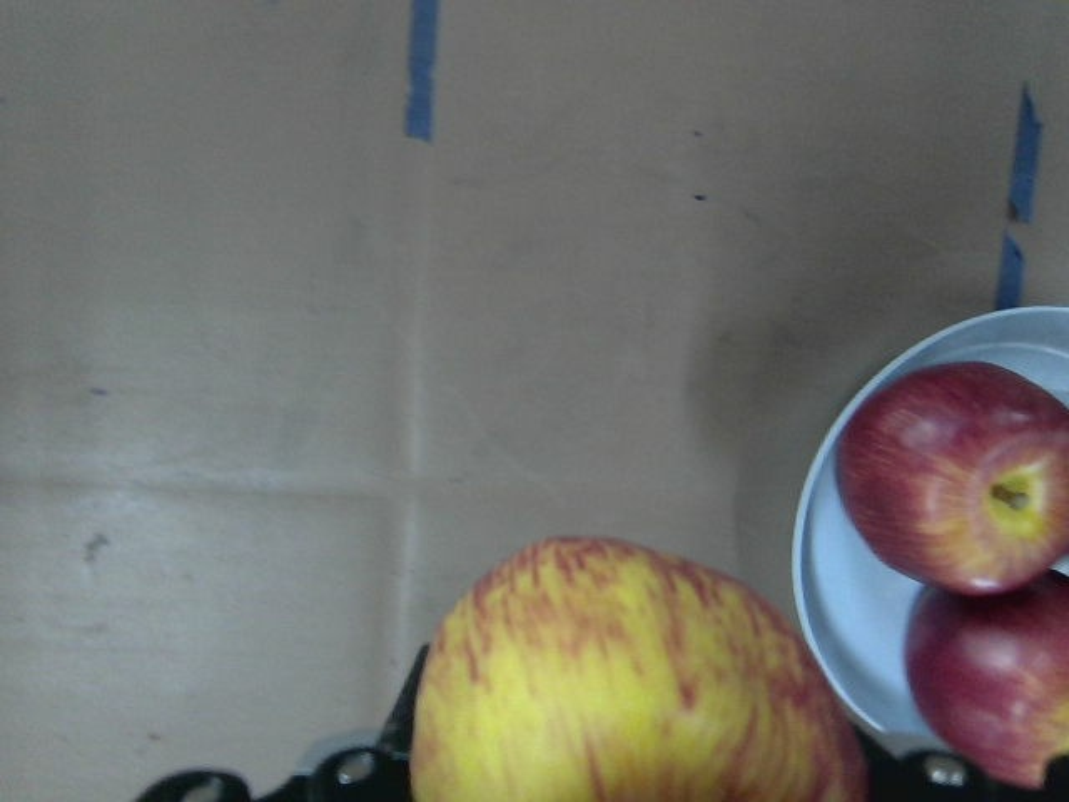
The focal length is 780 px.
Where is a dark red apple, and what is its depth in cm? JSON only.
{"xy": [952, 466], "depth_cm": 24.2}
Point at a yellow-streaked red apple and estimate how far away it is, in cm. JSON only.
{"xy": [607, 669], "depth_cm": 10.2}
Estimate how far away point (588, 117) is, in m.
0.291
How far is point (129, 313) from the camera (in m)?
0.292
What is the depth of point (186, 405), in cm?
29.8
